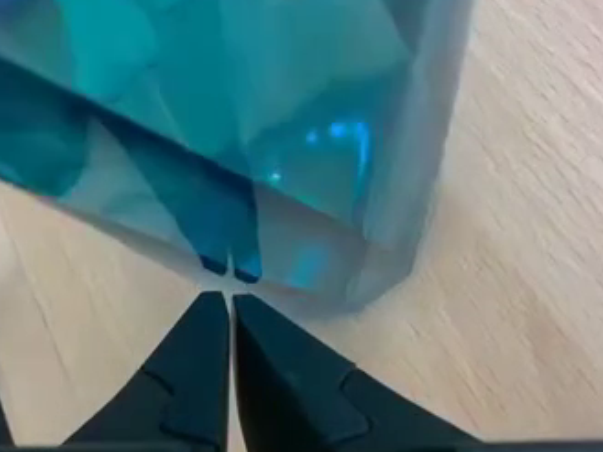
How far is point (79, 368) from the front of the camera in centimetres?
22.9

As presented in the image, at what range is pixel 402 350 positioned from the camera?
165 millimetres

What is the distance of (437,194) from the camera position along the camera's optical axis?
16.8 cm

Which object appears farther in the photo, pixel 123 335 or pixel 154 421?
pixel 123 335

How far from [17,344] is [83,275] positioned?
0.143 feet

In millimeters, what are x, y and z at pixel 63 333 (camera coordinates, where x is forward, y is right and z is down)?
(234, -98, 45)

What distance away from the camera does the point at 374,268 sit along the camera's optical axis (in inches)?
6.73

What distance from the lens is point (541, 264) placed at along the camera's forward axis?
159 millimetres

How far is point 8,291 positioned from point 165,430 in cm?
21.7

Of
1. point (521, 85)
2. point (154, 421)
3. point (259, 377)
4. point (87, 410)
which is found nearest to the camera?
point (154, 421)

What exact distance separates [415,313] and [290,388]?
3.81 inches

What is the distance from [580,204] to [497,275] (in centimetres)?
2.5

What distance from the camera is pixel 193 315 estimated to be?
93 mm

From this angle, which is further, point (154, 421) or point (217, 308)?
point (217, 308)

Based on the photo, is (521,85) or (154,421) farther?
(521,85)

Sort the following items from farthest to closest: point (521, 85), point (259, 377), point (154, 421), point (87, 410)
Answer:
point (87, 410)
point (521, 85)
point (259, 377)
point (154, 421)

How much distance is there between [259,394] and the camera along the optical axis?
88 millimetres

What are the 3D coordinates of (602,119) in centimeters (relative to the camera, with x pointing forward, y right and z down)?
(15.9, 7.1, -2.6)

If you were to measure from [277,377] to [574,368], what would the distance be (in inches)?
4.01

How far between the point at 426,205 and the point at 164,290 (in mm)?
107

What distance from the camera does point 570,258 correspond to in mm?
158

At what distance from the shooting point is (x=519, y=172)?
163mm

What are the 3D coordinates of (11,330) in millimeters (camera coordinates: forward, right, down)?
(239, -124, 45)
